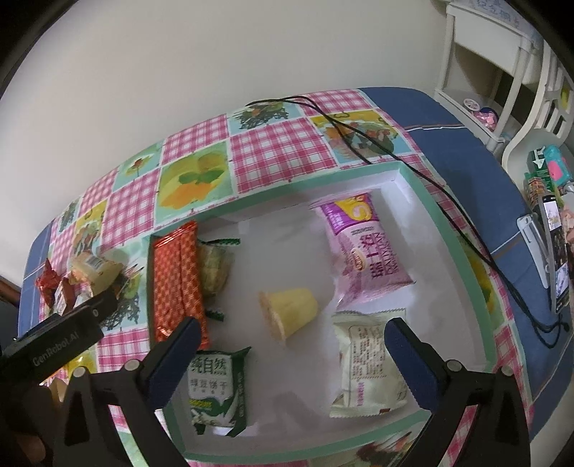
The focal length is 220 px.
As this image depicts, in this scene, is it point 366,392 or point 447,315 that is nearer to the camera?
point 366,392

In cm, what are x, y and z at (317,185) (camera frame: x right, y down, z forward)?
(2.7, -6.8, 21.4)

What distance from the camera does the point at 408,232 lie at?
198mm

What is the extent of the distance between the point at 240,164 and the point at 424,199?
22.1cm

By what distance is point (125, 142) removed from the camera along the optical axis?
11.85 inches

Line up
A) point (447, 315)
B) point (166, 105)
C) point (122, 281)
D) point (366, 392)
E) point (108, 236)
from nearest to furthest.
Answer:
point (366, 392) → point (447, 315) → point (122, 281) → point (108, 236) → point (166, 105)

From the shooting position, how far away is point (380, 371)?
136 mm

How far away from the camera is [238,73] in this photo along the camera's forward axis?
27.9cm

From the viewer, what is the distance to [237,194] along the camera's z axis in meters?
0.245

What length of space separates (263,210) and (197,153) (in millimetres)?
167

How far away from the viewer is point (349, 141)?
258mm

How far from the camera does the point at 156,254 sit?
0.190m

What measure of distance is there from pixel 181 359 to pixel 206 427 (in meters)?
0.132

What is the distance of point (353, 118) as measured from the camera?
0.931 ft

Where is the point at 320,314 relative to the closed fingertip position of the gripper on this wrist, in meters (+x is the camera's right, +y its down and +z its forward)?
(0.023, 0.015, 0.049)

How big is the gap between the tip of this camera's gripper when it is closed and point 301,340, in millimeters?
55

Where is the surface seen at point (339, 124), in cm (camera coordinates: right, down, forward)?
(6.9, -18.2, 26.9)

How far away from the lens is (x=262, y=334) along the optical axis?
0.581ft

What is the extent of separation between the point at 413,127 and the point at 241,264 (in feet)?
1.083

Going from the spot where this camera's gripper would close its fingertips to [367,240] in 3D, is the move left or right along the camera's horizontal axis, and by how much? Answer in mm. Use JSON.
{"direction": "right", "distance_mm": 56}

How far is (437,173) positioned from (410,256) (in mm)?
140

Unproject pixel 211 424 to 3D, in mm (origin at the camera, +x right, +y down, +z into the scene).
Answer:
(-62, 133, 125)

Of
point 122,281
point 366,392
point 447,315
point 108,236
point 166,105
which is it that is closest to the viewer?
point 366,392

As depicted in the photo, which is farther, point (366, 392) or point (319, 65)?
point (319, 65)

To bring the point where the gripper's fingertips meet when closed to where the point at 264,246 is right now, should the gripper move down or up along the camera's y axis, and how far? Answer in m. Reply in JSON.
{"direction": "up", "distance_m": 0.043}

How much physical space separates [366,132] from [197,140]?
261 mm
